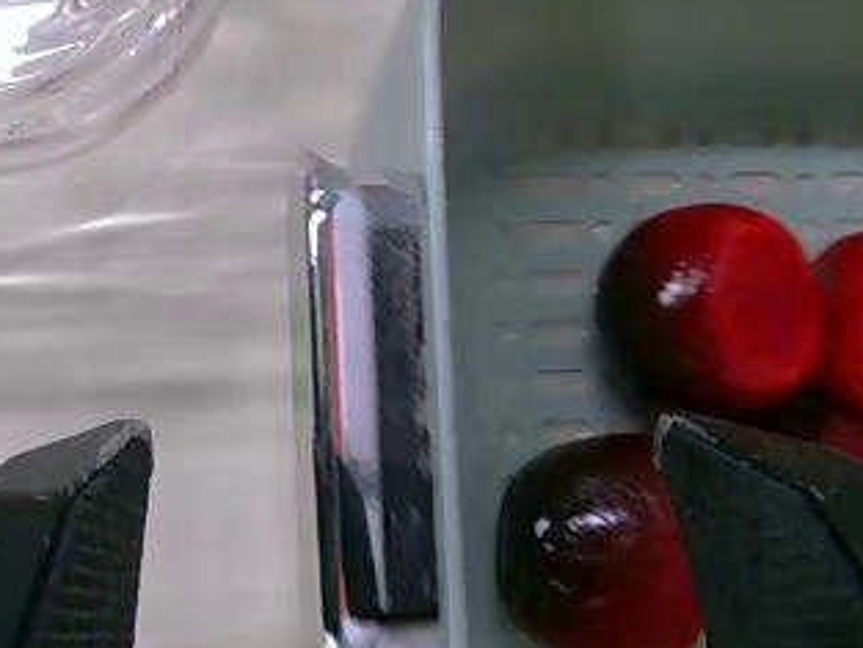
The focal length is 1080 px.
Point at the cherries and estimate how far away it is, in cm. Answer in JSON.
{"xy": [715, 312], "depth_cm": 14.7}
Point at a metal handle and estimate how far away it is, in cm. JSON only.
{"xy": [373, 428], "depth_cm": 9.4}
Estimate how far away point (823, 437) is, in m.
0.156
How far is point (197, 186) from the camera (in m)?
0.161
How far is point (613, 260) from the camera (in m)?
0.158
